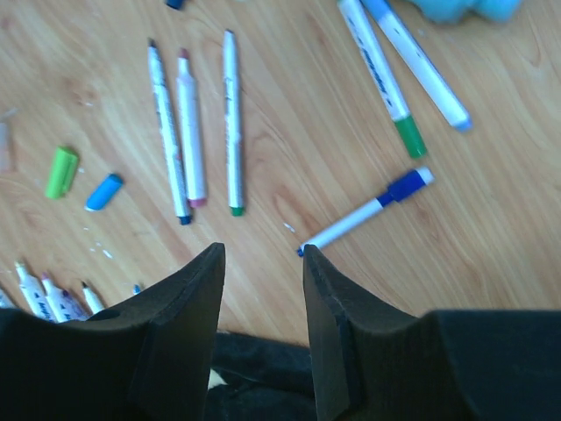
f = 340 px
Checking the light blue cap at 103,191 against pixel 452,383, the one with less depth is pixel 452,383.
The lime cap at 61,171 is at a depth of 25.8cm.
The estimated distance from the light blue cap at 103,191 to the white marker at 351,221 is 18.8cm.
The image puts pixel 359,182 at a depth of 25.2cm.
